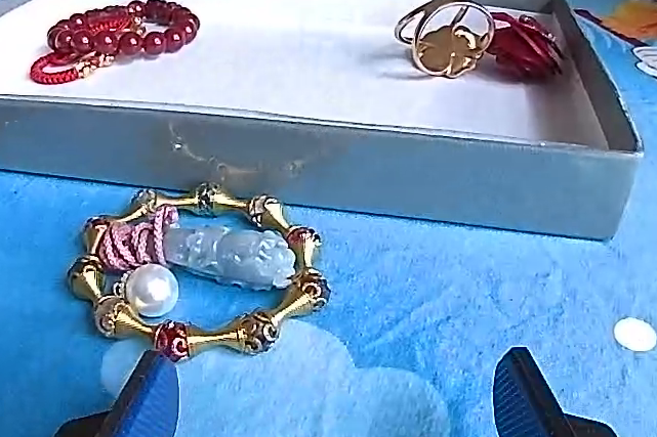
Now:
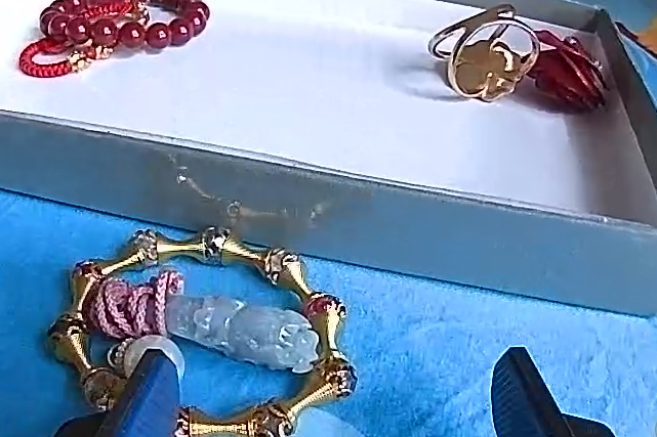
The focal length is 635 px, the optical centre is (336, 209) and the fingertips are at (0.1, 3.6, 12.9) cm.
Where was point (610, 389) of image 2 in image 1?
[566, 299]
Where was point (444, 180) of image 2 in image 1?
[407, 123]
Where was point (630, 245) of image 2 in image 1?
[577, 171]
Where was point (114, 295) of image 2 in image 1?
[120, 233]
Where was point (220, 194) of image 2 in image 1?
[211, 156]
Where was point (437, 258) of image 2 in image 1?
[404, 198]
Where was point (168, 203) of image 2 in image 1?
[165, 169]
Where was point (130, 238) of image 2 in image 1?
[133, 199]
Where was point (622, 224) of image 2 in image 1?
[563, 147]
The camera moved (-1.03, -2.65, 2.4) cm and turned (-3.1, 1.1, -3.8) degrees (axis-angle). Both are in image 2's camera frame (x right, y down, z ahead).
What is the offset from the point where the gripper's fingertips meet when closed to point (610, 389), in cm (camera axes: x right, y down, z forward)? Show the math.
In image 1: (566, 299)
Lens distortion: too large to triangulate
Depth ≈ 14.9 cm
Right of the camera ≈ 7.1 cm
Down from the camera ≈ 4.7 cm
From the fingertips = (right, down, depth) - fingertips = (7.1, 4.7, 14.9) - (0.1, 3.6, 12.9) = (7.0, 1.1, 2.0) cm
Between the fingers? no
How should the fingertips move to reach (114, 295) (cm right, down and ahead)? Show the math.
In image 1: (120, 233)
Lens distortion: small
With the camera's turn undone = (120, 233) rotated by (3.1, -1.1, 3.8) degrees = (106, 184)
Shift in y = 184 - 295 = -111 px
Pixels from centre = 184 - 209 = -25 px
Depth = (focal length · move down - pixels from centre · move ahead) / shift = (635 · (-2.65) - (-25) · 2.4) / (-111) = (-1682.75 - (-60)) / (-111) = -1622.75 / (-111) = 14.6 cm
Right of the camera ≈ -5.4 cm
Down from the camera ≈ 2.1 cm
From the fingertips = (right, down, depth) - fingertips = (-5.4, 2.1, 14.6) - (0.1, 3.6, 12.9) = (-5.5, -1.5, 1.7) cm
Between the fingers? no
